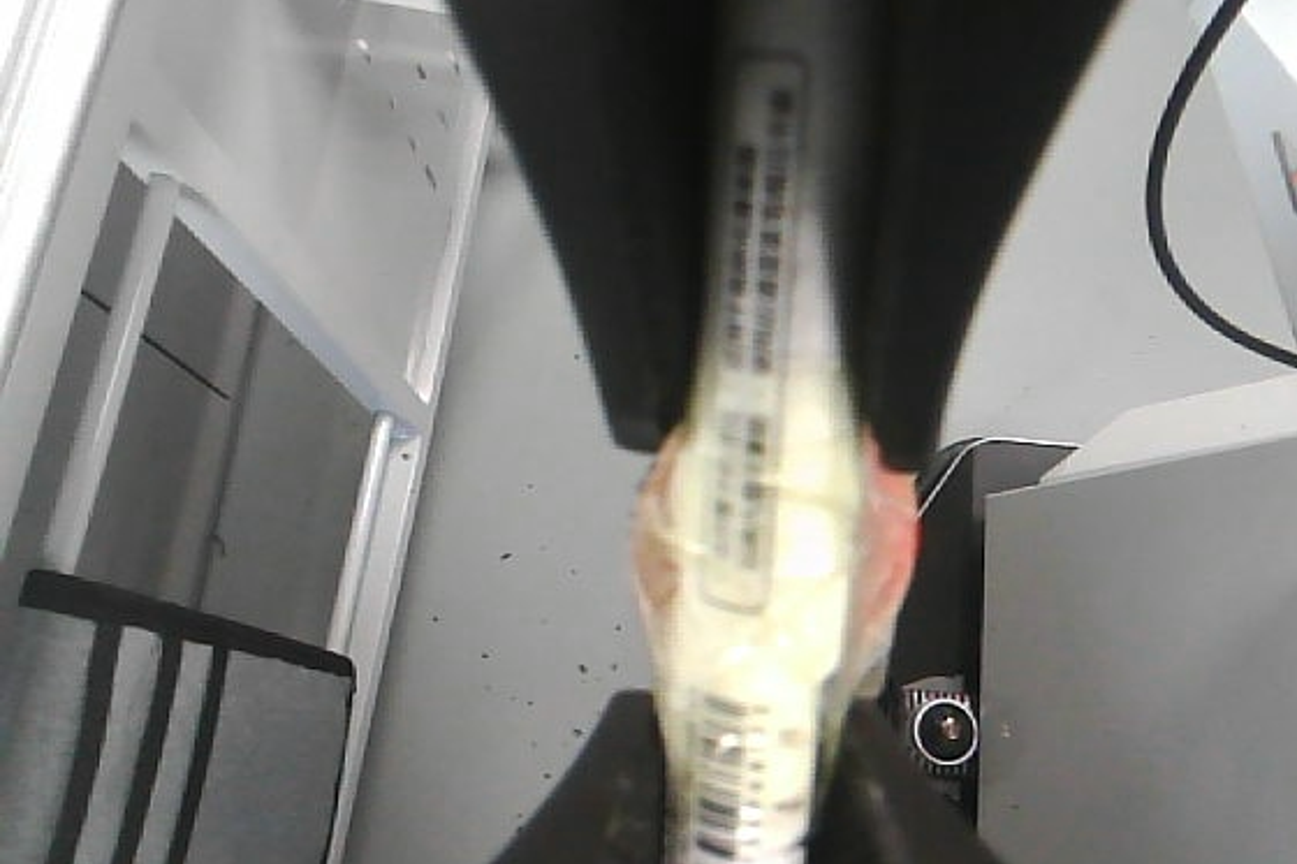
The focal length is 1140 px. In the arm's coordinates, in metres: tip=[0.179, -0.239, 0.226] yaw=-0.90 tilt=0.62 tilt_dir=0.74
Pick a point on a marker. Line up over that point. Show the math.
Marker: pixel (756, 522)
Going straight down, the gripper lands at: (738, 776)
Error right in the image ≈ 0.002 m
Error up in the image ≈ 0.020 m
Image right, in the arm's axes = (cos(yaw), sin(yaw)) = (cos(-0.90), sin(-0.90)) = (0.622, -0.783)
Image up, in the arm's axes = (-sin(yaw), cos(yaw)) = (0.783, 0.622)
Move = error right × image right + error up × image up = 0.002 × (0.622, -0.783) + 0.020 × (0.783, 0.622) = (0.017, 0.011) m
Target = tip + move = (0.179, -0.239) + (0.017, 0.011) = (0.196, -0.228) m
Length of the move = √(0.017² + 0.011²) = 0.02025 m
Lined up to begin with (within 0.02 m)? 0.02025 ≥ 0.02, so no
